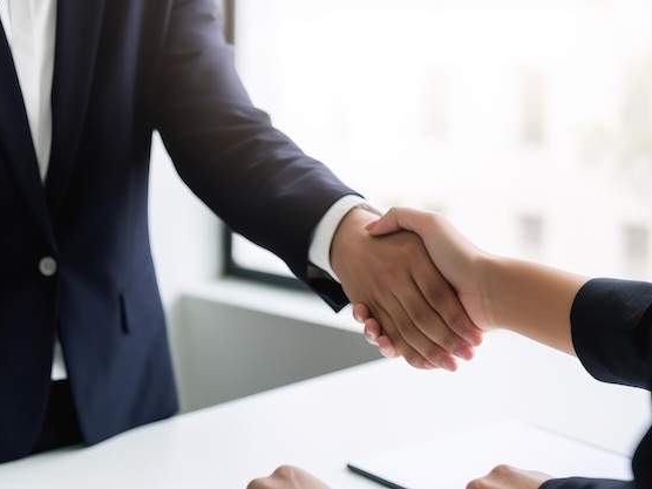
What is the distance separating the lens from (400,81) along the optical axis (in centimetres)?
257

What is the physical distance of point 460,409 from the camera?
1.42 meters

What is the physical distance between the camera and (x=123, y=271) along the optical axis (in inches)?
58.7

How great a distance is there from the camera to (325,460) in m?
1.19

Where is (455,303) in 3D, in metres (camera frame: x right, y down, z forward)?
(0.20, 0.09, 1.37)

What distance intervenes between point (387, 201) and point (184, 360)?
0.81 m

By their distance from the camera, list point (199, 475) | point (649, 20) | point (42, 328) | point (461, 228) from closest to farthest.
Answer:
point (199, 475)
point (42, 328)
point (649, 20)
point (461, 228)

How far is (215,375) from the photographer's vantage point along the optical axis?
9.15ft

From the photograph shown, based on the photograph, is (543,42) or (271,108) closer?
(543,42)

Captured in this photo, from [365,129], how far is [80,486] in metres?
1.74

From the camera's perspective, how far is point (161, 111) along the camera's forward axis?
1584 mm

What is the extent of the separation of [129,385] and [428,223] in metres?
0.58

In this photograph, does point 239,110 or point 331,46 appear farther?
point 331,46

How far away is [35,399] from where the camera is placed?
1402 mm

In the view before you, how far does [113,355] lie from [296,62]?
63.0 inches

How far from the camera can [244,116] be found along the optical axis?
1.53 metres

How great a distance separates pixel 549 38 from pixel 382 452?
1.38m

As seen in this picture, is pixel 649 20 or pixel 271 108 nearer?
pixel 649 20

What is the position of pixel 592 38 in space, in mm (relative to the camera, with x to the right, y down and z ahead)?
(638, -494, 2163)

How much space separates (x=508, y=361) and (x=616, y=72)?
2.74 feet

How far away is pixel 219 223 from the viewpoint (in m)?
3.06

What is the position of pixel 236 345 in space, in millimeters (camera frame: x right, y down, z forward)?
(-266, 299, 2703)

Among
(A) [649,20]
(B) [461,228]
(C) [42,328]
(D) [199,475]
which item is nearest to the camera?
(D) [199,475]
